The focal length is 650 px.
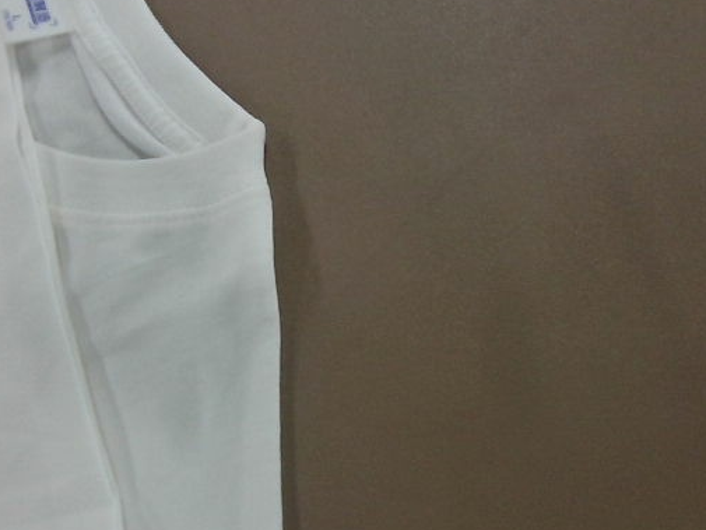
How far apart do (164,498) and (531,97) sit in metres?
0.179

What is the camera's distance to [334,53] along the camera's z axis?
0.231 m

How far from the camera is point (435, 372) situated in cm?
20.8

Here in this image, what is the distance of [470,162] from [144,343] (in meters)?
0.124

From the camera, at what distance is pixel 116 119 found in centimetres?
23.2

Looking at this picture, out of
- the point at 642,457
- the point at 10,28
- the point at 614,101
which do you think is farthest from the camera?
the point at 10,28

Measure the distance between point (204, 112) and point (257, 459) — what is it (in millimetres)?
120

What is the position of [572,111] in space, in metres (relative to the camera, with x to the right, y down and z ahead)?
(0.075, -0.053, 0.219)

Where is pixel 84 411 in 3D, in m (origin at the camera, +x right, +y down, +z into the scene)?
(-0.087, 0.047, 0.212)

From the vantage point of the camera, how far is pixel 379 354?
211 mm

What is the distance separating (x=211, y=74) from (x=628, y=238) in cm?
15.6

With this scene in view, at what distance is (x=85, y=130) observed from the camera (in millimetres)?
233

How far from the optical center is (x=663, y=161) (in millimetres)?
213

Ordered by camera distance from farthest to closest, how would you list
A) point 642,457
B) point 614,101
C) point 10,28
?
point 10,28 → point 614,101 → point 642,457

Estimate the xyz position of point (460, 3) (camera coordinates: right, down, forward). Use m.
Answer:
(0.039, -0.094, 0.229)

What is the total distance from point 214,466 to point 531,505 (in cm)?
9.9

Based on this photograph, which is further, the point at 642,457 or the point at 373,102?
the point at 373,102

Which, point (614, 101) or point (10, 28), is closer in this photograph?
point (614, 101)

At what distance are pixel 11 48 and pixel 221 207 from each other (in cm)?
10.5

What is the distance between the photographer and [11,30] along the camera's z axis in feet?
0.785

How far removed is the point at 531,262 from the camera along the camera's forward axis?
211mm

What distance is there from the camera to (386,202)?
0.219 m
